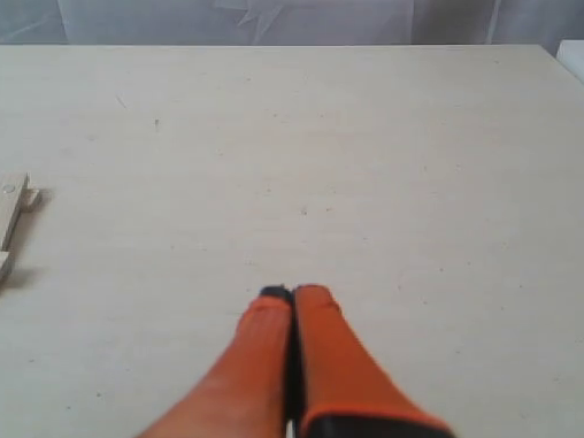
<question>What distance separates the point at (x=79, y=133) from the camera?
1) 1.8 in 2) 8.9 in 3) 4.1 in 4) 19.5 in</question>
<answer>4) 19.5 in</answer>
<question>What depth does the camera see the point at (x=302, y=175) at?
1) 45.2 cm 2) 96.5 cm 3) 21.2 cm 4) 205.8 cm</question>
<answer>1) 45.2 cm</answer>
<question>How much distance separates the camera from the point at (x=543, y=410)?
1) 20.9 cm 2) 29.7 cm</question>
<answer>2) 29.7 cm</answer>
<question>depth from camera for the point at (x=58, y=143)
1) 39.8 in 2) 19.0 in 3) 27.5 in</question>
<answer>2) 19.0 in</answer>
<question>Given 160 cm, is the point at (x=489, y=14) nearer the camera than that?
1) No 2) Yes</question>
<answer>2) Yes</answer>
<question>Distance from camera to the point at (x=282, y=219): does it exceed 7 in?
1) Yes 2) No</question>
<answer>1) Yes</answer>
